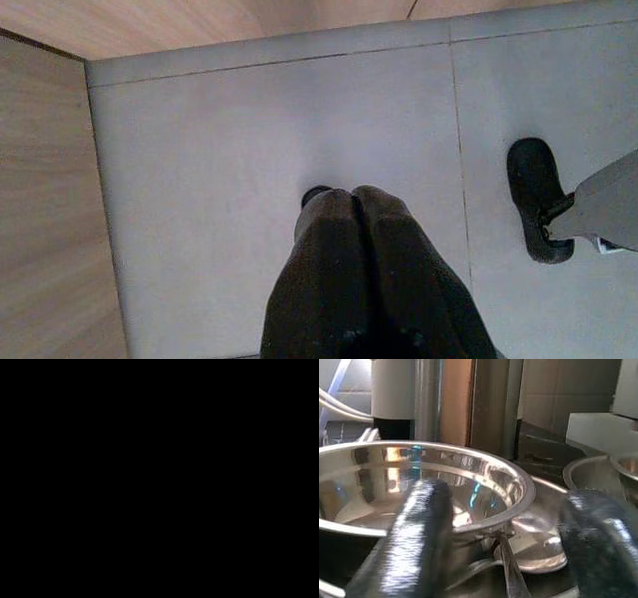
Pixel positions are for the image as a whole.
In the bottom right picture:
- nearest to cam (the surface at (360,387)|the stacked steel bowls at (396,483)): The stacked steel bowls at (396,483)
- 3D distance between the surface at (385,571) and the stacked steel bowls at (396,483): 188 mm
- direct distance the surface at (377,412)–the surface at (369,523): 284 mm
